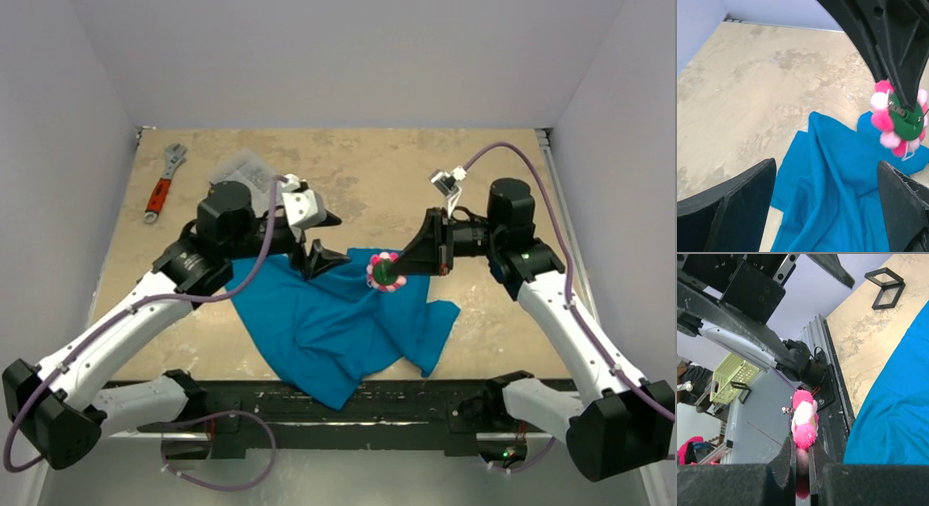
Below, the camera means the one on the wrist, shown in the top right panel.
> How far ahead of the fingertips, in the direction they point, is the pin at [896, 110] in centimeters?
5.2 cm.
> How far left or right should I steer the arm to line up with the pin at [896, 110] in centimeters?
Right: 5.5 cm.
